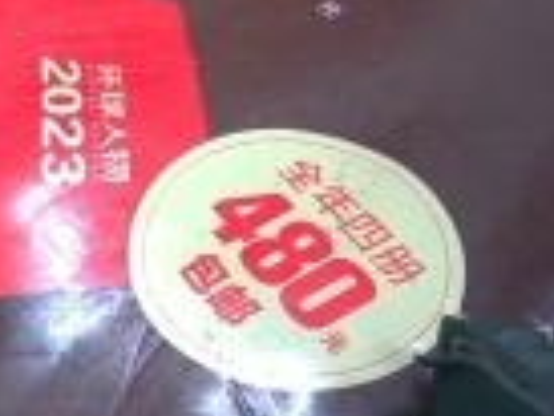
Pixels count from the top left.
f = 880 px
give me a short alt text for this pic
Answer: Printed Chinese promo label on a shiny dark surface
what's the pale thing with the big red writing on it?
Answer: It's a sticker or label with Chinese text and a number printed on it.
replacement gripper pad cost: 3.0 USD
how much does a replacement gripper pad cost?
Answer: 3.0 USD
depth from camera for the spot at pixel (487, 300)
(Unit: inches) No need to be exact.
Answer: 5
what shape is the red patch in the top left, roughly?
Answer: Roughly rectangular, cut off by the frame
